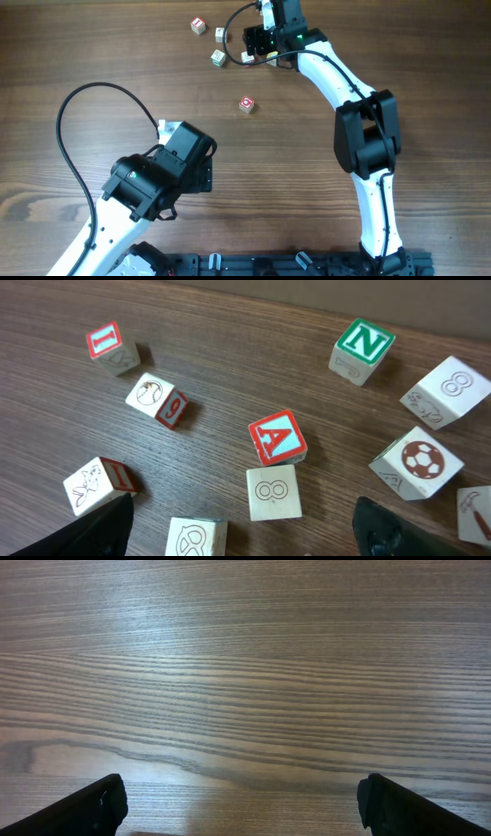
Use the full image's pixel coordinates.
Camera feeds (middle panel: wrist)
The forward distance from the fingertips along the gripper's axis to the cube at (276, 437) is 6 cm.
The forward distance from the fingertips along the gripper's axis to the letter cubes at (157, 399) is 10 cm.
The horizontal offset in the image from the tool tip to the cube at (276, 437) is 2 cm to the right.
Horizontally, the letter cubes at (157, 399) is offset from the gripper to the left.
